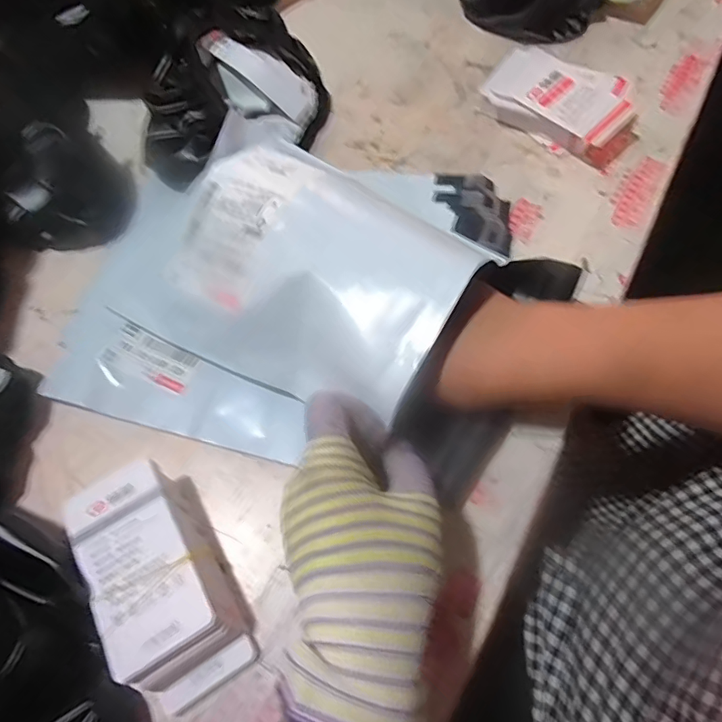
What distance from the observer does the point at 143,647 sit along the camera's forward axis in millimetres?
259

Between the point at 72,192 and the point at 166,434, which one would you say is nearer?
the point at 166,434

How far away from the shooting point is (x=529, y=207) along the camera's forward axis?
0.410m

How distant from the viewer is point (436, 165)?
0.438 metres

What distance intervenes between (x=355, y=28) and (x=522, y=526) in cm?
52.2

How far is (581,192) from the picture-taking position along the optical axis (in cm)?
41.4

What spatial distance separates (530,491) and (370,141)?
13.04 inches

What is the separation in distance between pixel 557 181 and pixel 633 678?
0.357 m

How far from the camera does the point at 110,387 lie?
1.181ft

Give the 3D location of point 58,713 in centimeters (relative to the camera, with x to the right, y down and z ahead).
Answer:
(-16.0, 18.6, 26.7)

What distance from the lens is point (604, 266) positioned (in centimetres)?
38.1

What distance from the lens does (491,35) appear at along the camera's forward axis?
1.656ft

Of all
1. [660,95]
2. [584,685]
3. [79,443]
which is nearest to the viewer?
[584,685]

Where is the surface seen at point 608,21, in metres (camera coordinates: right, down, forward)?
(0.248, -0.341, 0.500)

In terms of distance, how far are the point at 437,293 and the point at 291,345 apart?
0.100m

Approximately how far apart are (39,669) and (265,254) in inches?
10.13

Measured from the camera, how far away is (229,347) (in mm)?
345

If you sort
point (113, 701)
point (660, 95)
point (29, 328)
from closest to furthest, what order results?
point (113, 701), point (29, 328), point (660, 95)

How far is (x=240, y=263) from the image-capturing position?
335 millimetres

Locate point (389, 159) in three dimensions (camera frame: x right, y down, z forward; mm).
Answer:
(26, -180, 446)

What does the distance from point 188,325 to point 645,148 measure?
403 millimetres

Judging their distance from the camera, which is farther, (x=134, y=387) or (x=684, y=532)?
(x=134, y=387)
